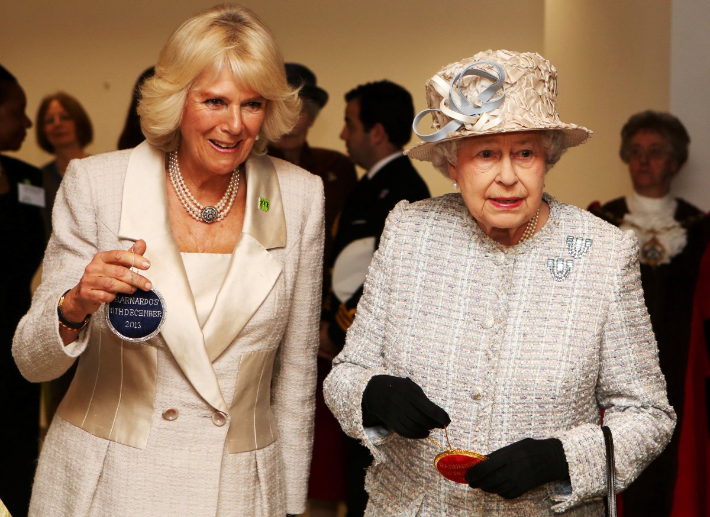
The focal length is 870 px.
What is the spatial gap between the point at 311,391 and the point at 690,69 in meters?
2.44

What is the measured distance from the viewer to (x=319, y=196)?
2.37 m

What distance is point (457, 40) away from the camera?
4645 mm

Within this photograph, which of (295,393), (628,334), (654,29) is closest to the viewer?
(628,334)

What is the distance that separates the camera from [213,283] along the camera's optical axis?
85.1 inches

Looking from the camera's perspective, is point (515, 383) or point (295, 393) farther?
point (295, 393)

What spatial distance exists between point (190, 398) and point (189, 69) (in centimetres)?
80

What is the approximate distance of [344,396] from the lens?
199 centimetres

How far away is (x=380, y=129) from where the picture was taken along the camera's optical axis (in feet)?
13.1

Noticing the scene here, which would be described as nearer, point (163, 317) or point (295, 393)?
point (163, 317)

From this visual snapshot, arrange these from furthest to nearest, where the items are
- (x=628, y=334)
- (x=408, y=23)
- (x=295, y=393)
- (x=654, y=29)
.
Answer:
(x=408, y=23)
(x=654, y=29)
(x=295, y=393)
(x=628, y=334)

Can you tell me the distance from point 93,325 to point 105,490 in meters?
0.40

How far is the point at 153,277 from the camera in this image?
208 centimetres

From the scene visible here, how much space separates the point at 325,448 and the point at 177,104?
246cm

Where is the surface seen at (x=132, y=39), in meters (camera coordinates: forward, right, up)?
(5.00, -1.28, 1.26)

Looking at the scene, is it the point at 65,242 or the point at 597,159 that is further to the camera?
the point at 597,159

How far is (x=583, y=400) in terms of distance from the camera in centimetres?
193

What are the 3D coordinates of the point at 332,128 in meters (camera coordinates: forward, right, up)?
(4.94, -0.13, 0.74)

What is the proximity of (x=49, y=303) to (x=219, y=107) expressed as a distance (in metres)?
0.61

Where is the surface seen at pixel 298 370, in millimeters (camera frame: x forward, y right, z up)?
(2324, -151, -299)

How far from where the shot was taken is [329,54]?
4.92 meters

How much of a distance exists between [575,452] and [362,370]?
0.52m

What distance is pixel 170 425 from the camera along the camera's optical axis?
2094mm
